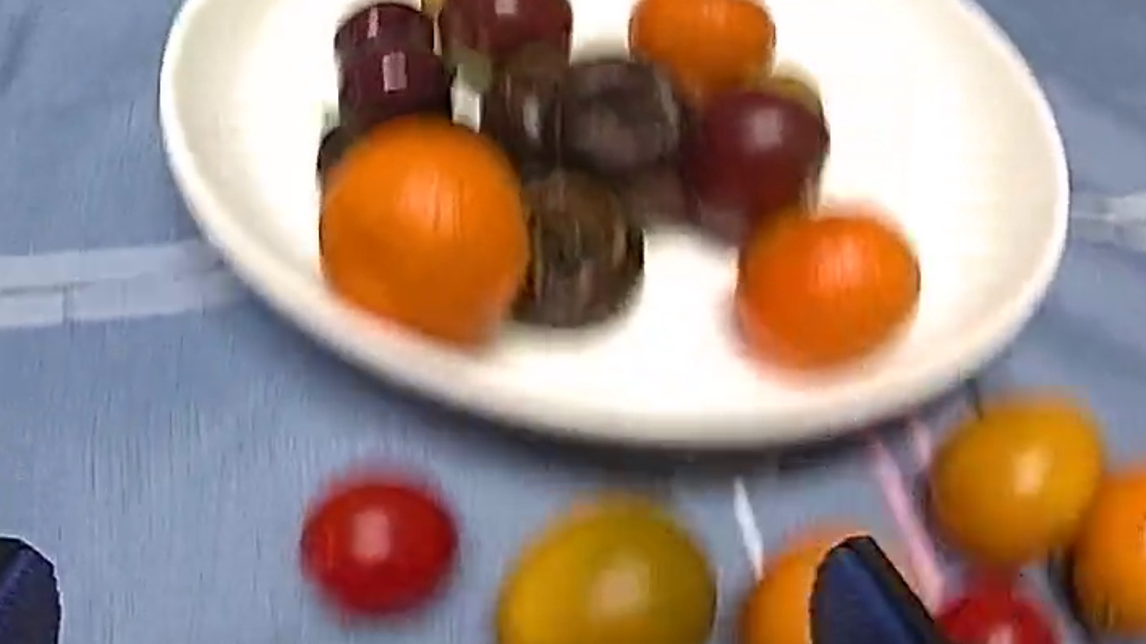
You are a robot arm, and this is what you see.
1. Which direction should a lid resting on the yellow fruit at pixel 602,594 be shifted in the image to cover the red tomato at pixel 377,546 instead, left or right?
Left
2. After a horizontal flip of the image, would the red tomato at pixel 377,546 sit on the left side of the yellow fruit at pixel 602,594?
No
